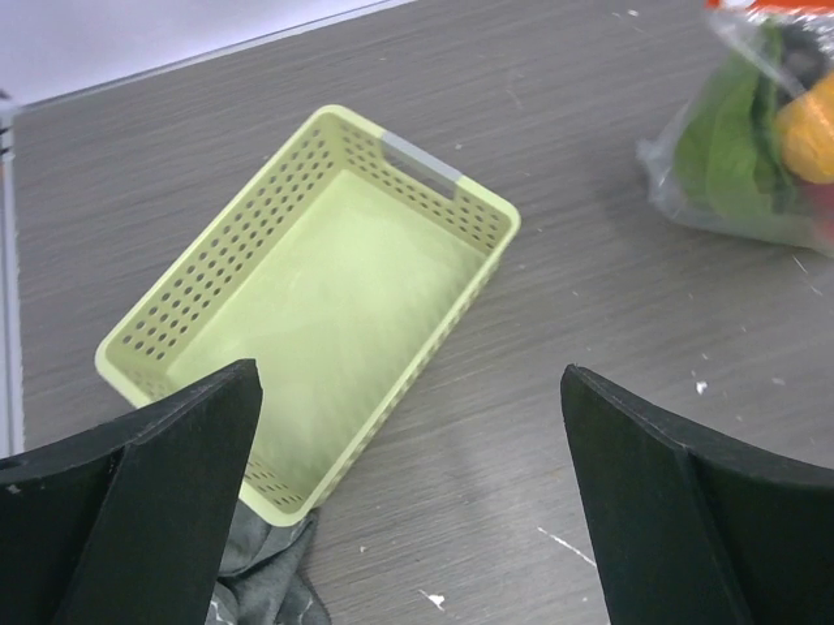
From fingertips to the round yellow-orange toy fruit, what's the distance?
Options: 165mm | 301mm | 90mm
Answer:
301mm
